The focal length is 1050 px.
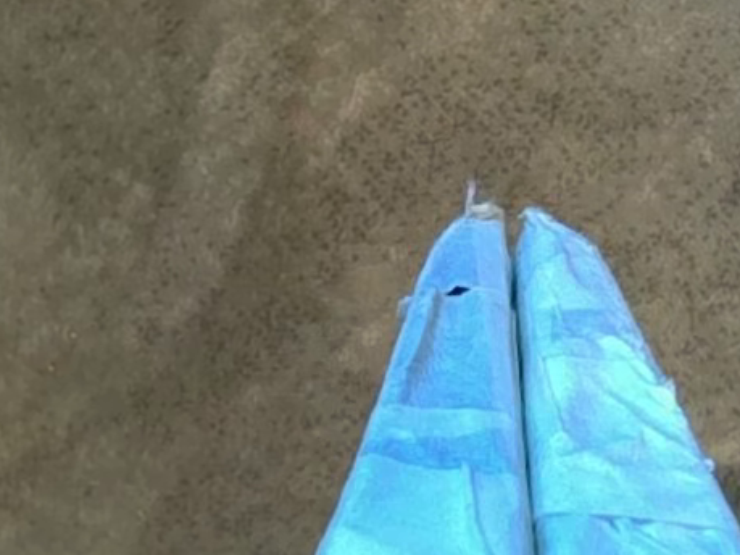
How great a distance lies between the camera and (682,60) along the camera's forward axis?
1.690 ft

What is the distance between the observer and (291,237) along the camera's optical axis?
20.96 inches

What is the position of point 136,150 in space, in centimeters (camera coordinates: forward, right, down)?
(53.1, -11.7, -6.3)

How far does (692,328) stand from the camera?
0.531 meters

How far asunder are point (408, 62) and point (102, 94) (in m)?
0.154

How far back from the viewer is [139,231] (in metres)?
0.535

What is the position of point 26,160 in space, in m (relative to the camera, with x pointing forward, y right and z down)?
(0.533, -0.173, -0.059)

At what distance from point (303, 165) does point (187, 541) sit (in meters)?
0.207

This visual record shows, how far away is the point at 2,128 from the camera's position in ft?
1.745

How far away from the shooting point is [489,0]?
516 millimetres

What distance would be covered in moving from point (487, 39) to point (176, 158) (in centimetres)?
16.7

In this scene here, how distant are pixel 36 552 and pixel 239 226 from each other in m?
0.206

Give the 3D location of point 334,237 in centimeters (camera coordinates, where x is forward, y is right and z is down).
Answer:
(53.2, -1.8, -2.0)

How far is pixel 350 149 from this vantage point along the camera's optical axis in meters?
0.527

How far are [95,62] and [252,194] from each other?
101 millimetres

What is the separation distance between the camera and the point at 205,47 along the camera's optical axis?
1.719 feet

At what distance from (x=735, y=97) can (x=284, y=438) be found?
0.288 meters

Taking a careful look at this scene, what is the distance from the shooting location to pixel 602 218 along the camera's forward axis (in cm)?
52.5
